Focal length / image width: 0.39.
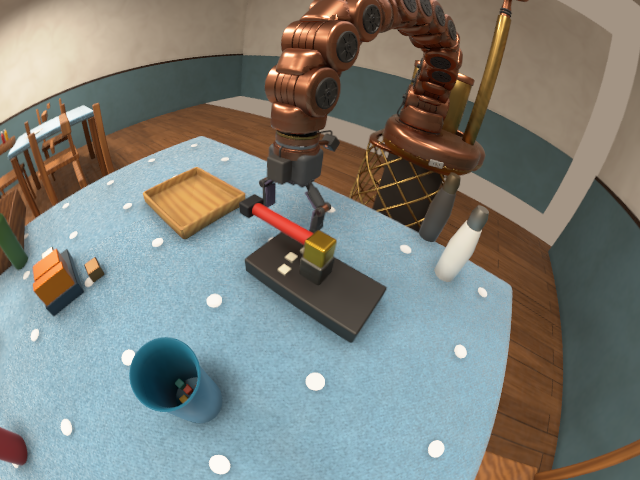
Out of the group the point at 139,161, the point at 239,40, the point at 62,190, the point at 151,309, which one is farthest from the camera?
the point at 239,40

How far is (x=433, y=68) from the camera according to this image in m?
0.510

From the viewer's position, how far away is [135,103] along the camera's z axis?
121.29 inches

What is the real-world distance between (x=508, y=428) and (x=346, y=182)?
2265 mm

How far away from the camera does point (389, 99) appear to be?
337.3 centimetres

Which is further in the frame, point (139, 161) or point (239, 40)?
point (239, 40)

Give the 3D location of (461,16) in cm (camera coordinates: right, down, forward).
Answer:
(191.9, -303.1, 203.6)

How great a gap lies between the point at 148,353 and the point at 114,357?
0.545 feet

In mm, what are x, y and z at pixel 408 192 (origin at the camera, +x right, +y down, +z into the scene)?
(412, -221, 1105)

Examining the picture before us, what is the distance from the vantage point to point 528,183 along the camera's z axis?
8.891ft

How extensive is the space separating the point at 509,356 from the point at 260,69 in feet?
19.242

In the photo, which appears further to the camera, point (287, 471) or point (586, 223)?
point (586, 223)

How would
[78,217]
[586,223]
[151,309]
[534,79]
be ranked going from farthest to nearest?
[534,79] → [586,223] → [78,217] → [151,309]

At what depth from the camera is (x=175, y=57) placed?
3.195 m

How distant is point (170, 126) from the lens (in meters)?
3.146

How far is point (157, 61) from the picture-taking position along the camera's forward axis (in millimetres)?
2962

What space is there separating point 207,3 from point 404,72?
12.913 ft

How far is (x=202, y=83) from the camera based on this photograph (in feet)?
13.129

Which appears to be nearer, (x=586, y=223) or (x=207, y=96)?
(x=586, y=223)

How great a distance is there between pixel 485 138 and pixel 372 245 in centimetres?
353.6

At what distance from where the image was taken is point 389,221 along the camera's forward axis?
59.6 centimetres

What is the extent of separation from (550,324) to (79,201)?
8.974 ft

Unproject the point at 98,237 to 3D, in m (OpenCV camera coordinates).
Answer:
(-0.513, -0.006, 0.421)
